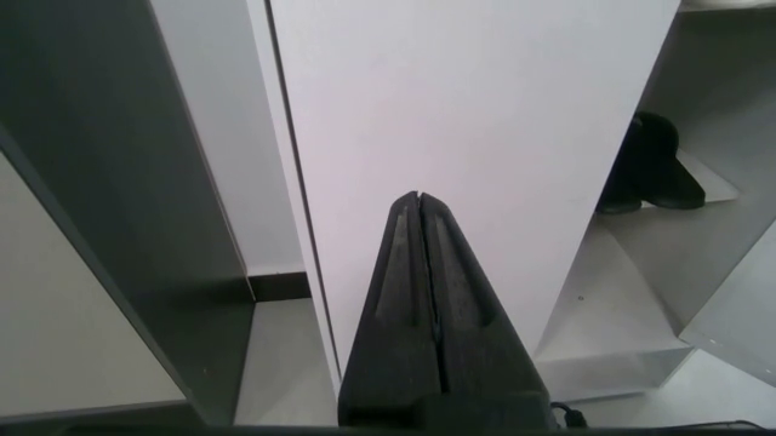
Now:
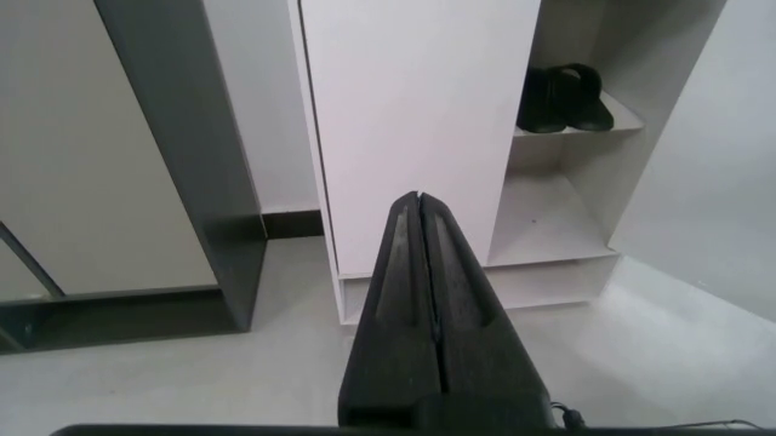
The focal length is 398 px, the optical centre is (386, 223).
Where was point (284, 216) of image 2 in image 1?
[274, 277]
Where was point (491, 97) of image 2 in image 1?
[562, 187]
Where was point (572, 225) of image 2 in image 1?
[629, 305]
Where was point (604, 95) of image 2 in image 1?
[681, 153]
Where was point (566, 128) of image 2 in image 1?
[642, 206]
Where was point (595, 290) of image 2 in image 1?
[655, 380]
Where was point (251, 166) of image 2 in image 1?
[234, 225]
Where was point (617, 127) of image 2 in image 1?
[707, 201]
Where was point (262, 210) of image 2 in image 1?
[248, 271]
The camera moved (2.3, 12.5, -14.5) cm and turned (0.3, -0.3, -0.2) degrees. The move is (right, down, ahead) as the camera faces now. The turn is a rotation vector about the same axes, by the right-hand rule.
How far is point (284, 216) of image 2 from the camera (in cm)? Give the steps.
Match in image 1: (274, 277)
Lens distortion: small
Without the rotation = (274, 277) rotated by (-0.3, 0.3, 0.2) degrees = (276, 279)
Parallax in y = 279 − 216 = 63 px
Pixels from centre = 279 − 223 = 56 px
Depth = (focal length × move down − pixels from centre × move ahead) ÷ parallax = (398 × 12.5 − 56 × (-14.5)) ÷ 63 = (4975 − (-812)) ÷ 63 = 5787 ÷ 63 = 91.9 cm
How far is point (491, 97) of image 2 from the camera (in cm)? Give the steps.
Match in image 1: (562, 187)
Lens distortion: small
Without the rotation = (562, 187) rotated by (-0.3, 0.3, 0.2) degrees = (565, 190)
Parallax in y = 190 − 97 = 93 px
Pixels from centre = 190 − 223 = -33 px
Depth = (focal length × move down − pixels from centre × move ahead) ÷ parallax = (398 × 12.5 − (-33) × (-14.5)) ÷ 93 = (4975 − 478.5) ÷ 93 = 4496.5 ÷ 93 = 48.3 cm
